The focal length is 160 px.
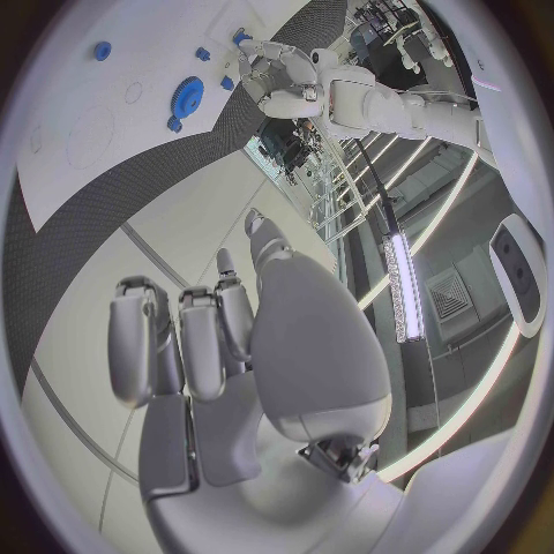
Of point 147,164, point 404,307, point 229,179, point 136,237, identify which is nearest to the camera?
point 147,164

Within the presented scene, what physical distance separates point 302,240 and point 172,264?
1.13m

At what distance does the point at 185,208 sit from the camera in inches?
33.68

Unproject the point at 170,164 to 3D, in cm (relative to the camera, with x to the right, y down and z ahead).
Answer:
(-21.9, -19.3, 26.1)

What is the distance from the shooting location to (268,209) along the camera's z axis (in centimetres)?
134.4

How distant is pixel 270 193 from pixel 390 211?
100.2 cm

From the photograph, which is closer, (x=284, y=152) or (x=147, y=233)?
(x=147, y=233)

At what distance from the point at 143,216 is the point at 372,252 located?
3209 millimetres

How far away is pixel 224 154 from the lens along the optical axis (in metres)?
0.51

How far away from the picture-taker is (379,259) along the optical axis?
2.37 metres

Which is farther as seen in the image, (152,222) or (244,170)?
(244,170)

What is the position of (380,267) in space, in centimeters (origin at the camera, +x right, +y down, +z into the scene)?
(185.9, -12.7, 230.0)

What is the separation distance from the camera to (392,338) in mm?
1743

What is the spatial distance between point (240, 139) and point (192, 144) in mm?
333

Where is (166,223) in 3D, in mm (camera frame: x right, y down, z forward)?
(-610, -247, 767)

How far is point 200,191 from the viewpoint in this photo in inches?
36.49

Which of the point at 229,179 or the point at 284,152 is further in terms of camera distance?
the point at 284,152

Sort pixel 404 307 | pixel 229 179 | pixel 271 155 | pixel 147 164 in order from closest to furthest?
pixel 147 164 < pixel 404 307 < pixel 229 179 < pixel 271 155

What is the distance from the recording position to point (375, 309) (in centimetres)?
217.3

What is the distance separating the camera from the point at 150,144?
0.548 feet

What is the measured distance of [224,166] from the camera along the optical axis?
104.3cm

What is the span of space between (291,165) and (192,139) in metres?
1.89

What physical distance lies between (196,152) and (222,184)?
796mm
